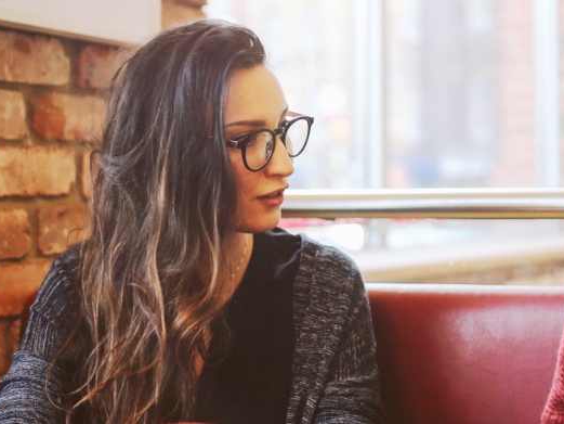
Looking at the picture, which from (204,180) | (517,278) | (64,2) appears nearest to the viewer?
(204,180)

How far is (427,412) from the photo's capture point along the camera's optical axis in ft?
4.41

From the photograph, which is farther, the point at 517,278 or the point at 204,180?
the point at 517,278

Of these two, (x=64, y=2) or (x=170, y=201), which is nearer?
(x=170, y=201)

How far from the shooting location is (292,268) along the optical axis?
1.37 meters

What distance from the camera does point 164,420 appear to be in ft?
4.25

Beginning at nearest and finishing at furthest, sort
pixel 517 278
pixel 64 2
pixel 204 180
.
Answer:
pixel 204 180 → pixel 64 2 → pixel 517 278

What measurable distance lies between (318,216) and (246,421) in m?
0.49

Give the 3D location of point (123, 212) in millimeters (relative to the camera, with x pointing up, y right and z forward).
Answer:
(0, -235, 1354)

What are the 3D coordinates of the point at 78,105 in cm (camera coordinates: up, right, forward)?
(20, -37, 166)

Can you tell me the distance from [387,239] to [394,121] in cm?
63

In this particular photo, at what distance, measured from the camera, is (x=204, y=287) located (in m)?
1.33

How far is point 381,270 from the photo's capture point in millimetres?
3493

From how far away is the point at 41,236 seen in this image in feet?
5.34

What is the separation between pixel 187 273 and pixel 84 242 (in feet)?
0.62

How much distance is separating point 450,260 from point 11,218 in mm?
2360

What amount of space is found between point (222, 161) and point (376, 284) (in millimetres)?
419

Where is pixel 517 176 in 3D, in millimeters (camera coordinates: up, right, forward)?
(187, 1227, 4236)

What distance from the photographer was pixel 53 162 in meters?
1.63

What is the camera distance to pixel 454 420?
51.7 inches

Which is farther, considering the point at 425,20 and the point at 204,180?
the point at 425,20

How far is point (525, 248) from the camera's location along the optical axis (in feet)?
12.7

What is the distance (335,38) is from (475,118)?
837 mm
